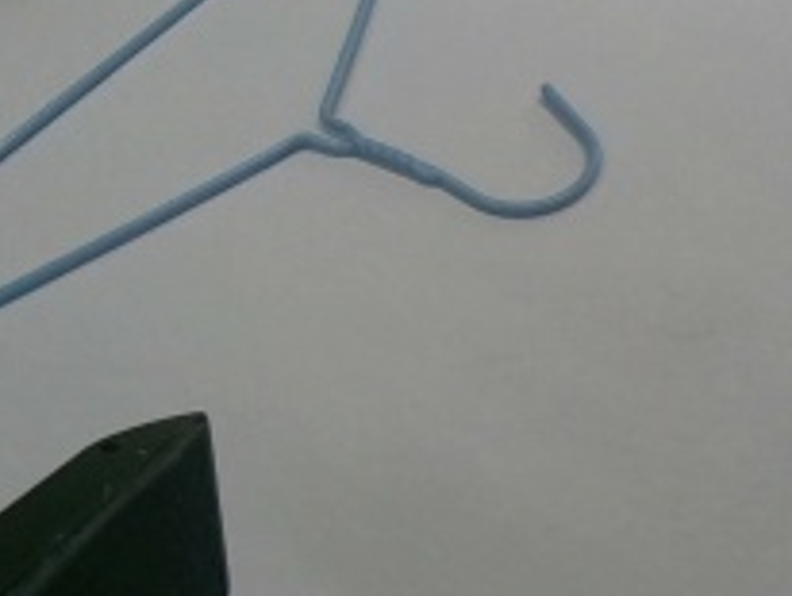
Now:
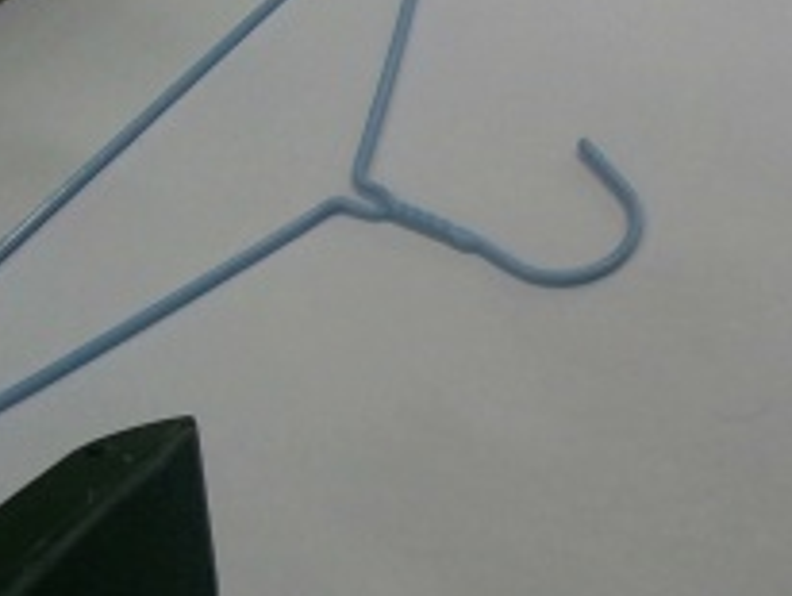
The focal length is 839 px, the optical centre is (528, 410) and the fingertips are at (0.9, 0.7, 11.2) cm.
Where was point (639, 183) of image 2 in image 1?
[598, 125]
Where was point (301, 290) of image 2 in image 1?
[265, 219]
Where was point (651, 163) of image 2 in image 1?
[611, 107]
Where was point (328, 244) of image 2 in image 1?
[293, 177]
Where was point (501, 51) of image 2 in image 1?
[469, 6]
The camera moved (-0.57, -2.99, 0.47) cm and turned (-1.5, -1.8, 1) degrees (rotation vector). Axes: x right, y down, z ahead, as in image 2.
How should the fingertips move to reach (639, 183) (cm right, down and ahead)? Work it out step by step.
Same point in image 1: (598, 125)
Lens distortion: small
Corrected for the turn = (598, 125) rotated by (1.5, 1.8, -1) degrees = (620, 98)
Shift in y = 98 - 183 = -85 px
Pixels from centre = 98 - 410 = -312 px
Depth = (focal length · move down - pixels from centre · move ahead) / shift = (839 · (-2.99) - (-312) · 0.47) / (-85) = (-2508.61 - (-146.64)) / (-85) = -2361.97 / (-85) = 27.8 cm
Right of the camera = (x - centre x) · depth / focal length = (639 - 528) · 27.8 / 839 = 3.7 cm
Down from the camera = (y - centre y) · depth / focal length = (183 - 410) · 27.8 / 839 = -7.5 cm
From the fingertips = (right, down, depth) - fingertips = (3.7, -7.5, 27.8) - (0.9, 0.7, 11.2) = (2.8, -8.2, 16.6) cm
If I closed now, would that point be between the fingertips? no
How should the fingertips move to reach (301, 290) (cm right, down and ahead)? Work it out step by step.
Same point in image 1: (265, 219)
Lens distortion: small
Corrected for the turn = (265, 219) rotated by (1.5, 1.8, -1) degrees = (289, 202)
Shift in y = 202 - 290 = -88 px
Pixels from centre = 202 - 410 = -208 px
Depth = (focal length · move down - pixels from centre · move ahead) / shift = (839 · (-2.99) - (-208) · 0.47) / (-88) = (-2508.61 - (-97.76)) / (-88) = -2410.85 / (-88) = 27.4 cm
Right of the camera = (x - centre x) · depth / focal length = (301 - 528) · 27.4 / 839 = -7.4 cm
Down from the camera = (y - centre y) · depth / focal length = (290 - 410) · 27.4 / 839 = -3.9 cm
From the fingertips = (right, down, depth) - fingertips = (-7.4, -3.9, 27.4) - (0.9, 0.7, 11.2) = (-8.3, -4.6, 16.2) cm
If I closed now, would that point be between the fingertips? no
